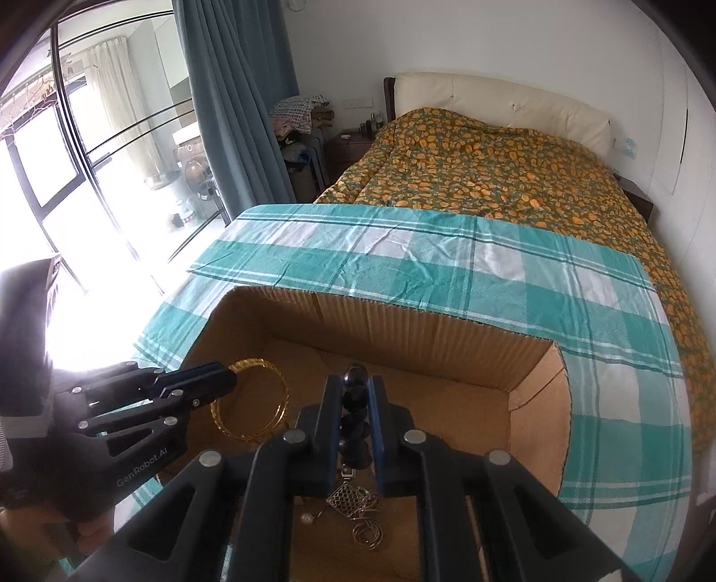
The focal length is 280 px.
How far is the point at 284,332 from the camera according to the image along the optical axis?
0.29m

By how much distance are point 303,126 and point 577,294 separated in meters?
2.06

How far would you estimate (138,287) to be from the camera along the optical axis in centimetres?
134.9

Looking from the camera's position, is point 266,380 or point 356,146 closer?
point 266,380

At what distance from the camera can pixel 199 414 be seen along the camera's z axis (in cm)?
22.2

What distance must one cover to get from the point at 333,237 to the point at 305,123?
180.8 centimetres

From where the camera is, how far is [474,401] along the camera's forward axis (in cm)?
23.1

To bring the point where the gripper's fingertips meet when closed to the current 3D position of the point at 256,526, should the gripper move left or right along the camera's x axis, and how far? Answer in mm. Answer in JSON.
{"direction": "left", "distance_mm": 21}

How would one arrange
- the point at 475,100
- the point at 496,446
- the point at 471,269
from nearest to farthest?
1. the point at 496,446
2. the point at 471,269
3. the point at 475,100

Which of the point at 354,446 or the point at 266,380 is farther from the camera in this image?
the point at 266,380

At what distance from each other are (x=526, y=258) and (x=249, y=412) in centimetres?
41.9

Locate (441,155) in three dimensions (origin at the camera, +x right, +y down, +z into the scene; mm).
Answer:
(514, -898, 1356)

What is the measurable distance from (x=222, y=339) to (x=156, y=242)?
2873mm

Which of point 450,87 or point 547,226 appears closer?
point 547,226

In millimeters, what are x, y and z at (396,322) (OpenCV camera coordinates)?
(34, 9, 212)

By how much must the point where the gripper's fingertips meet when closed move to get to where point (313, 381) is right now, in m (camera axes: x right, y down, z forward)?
(-0.041, 0.036, 0.142)

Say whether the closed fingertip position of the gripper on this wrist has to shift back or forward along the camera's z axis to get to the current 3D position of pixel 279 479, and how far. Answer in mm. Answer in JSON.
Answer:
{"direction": "back", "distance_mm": 71}

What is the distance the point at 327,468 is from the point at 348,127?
2490 millimetres

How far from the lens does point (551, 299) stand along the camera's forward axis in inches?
11.57

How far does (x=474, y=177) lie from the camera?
115.0 centimetres

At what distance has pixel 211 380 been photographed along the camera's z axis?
153 millimetres

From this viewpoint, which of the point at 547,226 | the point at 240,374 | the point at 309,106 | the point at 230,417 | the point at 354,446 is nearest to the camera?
the point at 354,446

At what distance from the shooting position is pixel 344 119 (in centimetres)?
192.6

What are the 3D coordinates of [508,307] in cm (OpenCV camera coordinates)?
(19.0, -0.3, 29.8)

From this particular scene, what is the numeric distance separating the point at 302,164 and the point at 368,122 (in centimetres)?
66.8

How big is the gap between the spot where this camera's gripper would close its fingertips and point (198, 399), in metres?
0.09

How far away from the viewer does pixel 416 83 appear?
4.591ft
